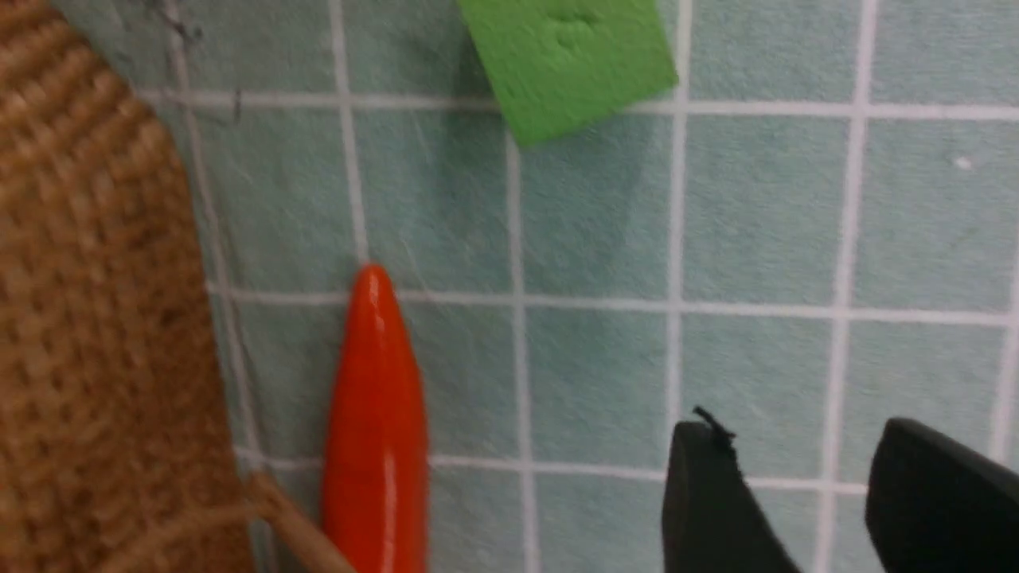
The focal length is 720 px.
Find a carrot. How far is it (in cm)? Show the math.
Pixel: (375, 414)
Edges: (329, 418), (426, 418)
Apparent size = 426 - 329 = 97 px
Physical size ≈ 2.5 cm
Depth = focal length * physical size / apparent size = 720 * 2.5 / 97 = 18.6 cm
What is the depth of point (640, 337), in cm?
18.8
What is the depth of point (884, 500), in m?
0.105
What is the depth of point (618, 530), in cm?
20.5
